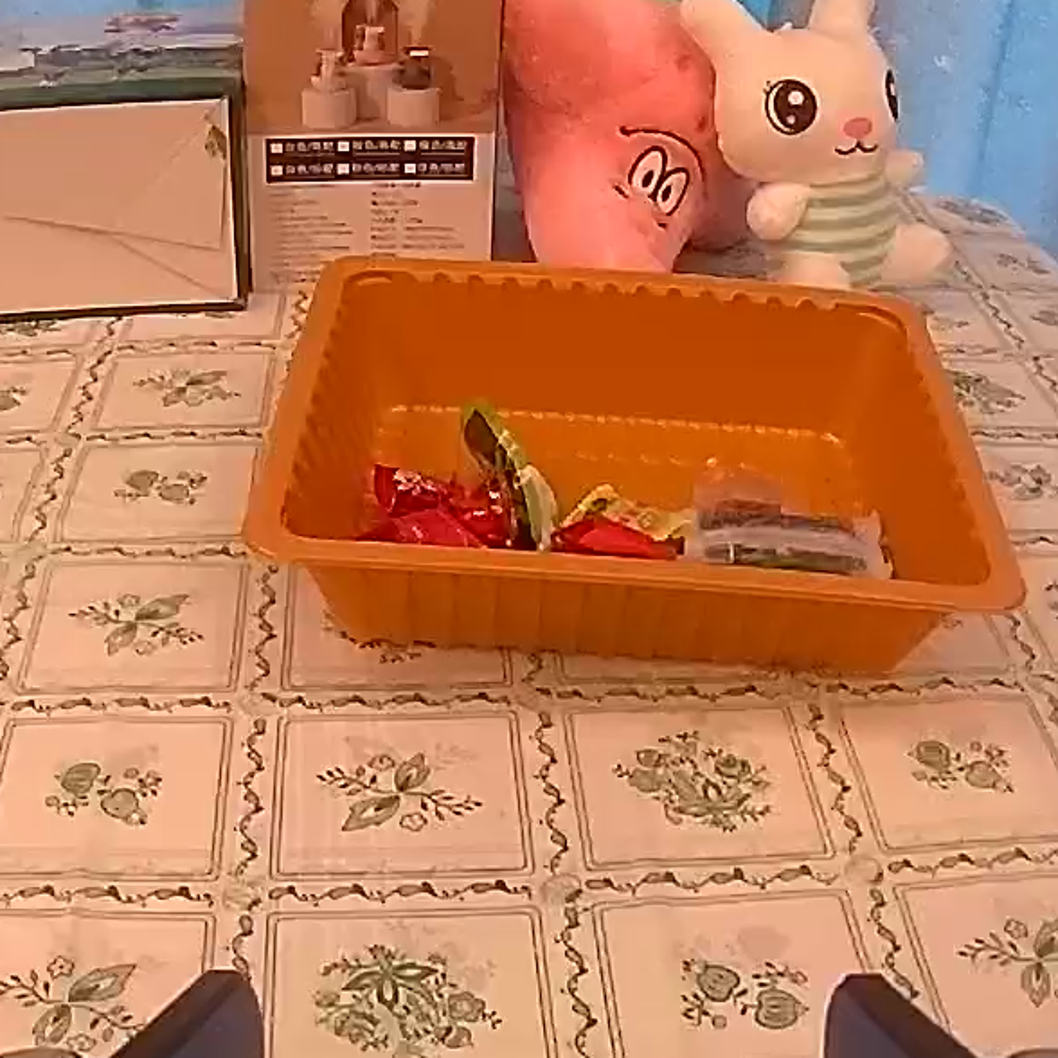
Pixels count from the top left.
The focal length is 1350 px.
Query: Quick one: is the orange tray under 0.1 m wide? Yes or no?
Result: no
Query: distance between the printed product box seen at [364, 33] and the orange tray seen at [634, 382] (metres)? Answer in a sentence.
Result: From the printed product box seen at [364, 33] to the orange tray seen at [634, 382] it is 0.235 m.
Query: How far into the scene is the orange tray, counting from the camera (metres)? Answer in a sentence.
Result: By my estimate, the orange tray is 0.615 m from the camera.
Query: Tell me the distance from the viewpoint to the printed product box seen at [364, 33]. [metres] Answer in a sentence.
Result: The distance from the camera to the printed product box seen at [364, 33] comes out to 0.630 m.
